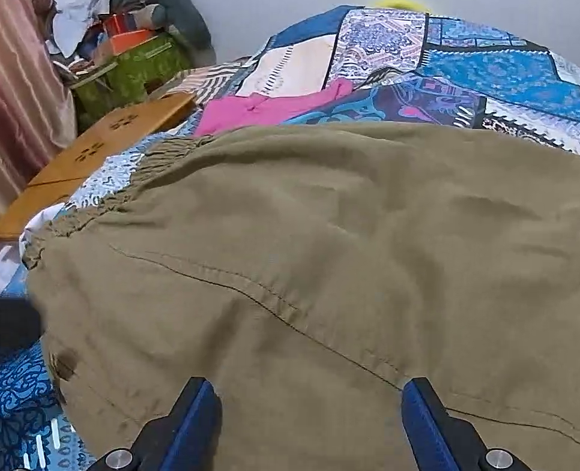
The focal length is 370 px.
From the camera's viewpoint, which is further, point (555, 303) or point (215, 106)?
point (215, 106)

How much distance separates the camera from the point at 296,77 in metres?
0.638

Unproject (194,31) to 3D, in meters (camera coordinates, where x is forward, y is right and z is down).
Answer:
(1.535, -0.452, -0.984)

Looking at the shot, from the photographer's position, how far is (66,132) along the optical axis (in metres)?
1.522

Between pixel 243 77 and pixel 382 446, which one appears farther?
pixel 243 77

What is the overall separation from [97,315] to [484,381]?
158mm

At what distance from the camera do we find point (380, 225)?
6.84 inches

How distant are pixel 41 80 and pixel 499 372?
1.994m

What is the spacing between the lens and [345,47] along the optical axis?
0.631 metres

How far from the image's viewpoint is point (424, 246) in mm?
162

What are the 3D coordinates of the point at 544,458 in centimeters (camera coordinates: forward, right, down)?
(8.8, 8.8, 7.3)

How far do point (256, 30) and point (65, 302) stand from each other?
170.5 cm

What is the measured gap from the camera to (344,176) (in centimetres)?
19.2

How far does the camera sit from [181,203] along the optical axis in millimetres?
198

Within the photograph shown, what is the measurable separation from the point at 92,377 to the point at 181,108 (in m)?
0.801

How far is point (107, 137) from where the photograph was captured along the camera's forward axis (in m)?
0.799

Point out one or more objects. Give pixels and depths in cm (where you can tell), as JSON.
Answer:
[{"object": "wooden board", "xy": [101, 157]}, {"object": "pants", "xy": [377, 271], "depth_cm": 15.0}]

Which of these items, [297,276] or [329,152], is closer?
[297,276]
